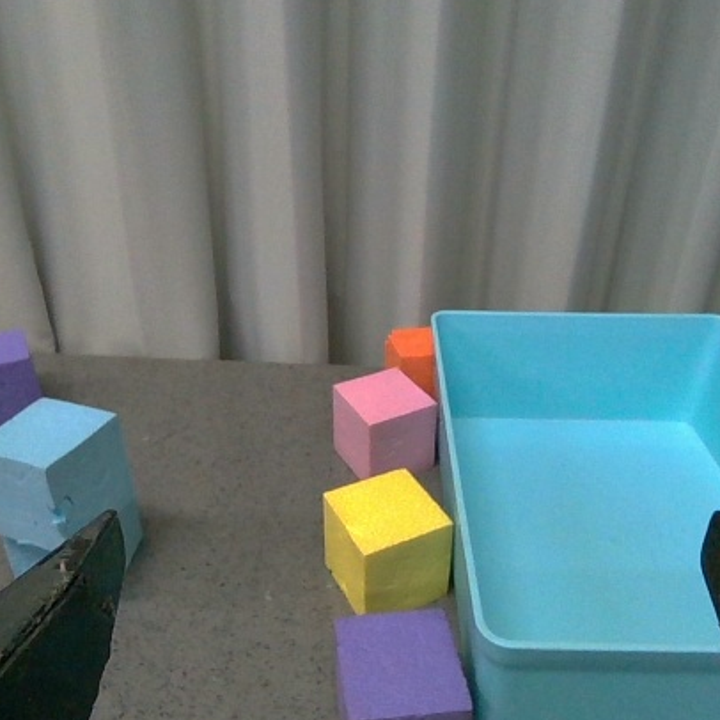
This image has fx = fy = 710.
* **forward fingertip travel left to the purple cube at (x=401, y=692):** 0.129 meters
* **sideways move to the purple cube at (x=401, y=692):** Right by 0.019 meters
* **Wrist camera up/down from the gripper axis toward the purple cube at (x=401, y=692):** Down
